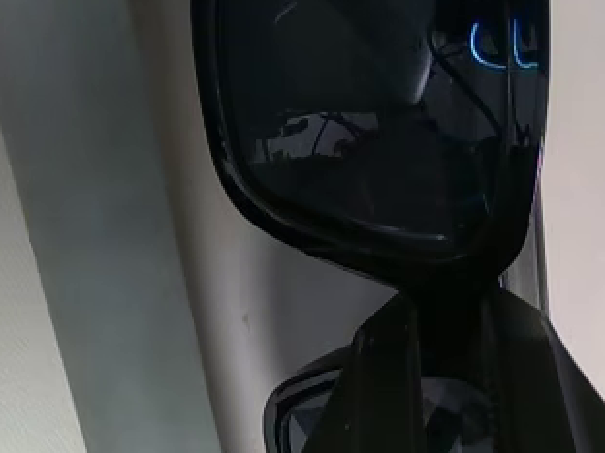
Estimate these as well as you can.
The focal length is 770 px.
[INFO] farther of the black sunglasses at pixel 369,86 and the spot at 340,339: spot at 340,339
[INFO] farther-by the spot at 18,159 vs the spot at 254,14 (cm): 2.1
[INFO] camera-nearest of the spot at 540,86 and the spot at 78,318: spot at 540,86
